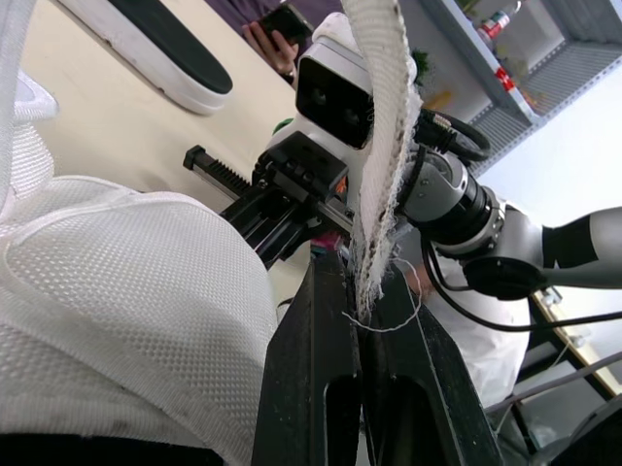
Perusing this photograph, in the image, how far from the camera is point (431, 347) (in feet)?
0.207

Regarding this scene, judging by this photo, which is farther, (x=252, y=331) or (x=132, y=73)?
(x=132, y=73)

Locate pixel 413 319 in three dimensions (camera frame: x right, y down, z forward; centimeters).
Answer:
(1.8, 1.5, 6.6)

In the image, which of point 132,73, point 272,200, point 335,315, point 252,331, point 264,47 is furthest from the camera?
point 264,47

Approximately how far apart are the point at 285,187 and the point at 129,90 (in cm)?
15.2

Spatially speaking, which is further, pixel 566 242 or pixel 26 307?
pixel 566 242

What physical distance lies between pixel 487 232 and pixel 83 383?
0.928 ft

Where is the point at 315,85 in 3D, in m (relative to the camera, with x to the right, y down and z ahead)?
(0.002, -0.070, 0.182)

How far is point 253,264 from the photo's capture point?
138mm

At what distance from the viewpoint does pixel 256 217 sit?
0.177 metres

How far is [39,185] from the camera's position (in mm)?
111

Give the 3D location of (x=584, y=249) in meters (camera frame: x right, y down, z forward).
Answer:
(0.207, 0.012, 0.287)

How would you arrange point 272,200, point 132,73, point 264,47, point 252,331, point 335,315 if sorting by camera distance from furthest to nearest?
point 264,47, point 132,73, point 272,200, point 252,331, point 335,315

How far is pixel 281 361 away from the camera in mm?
62

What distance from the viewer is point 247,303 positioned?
0.382 ft

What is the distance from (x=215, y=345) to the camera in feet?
0.292

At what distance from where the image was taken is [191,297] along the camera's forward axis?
96mm

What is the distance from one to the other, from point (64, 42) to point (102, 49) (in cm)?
3.0

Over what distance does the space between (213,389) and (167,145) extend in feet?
0.689

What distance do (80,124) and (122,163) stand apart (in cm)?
2.9

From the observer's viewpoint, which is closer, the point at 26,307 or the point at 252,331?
the point at 26,307

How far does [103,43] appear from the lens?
270 mm

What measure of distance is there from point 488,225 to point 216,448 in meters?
0.266
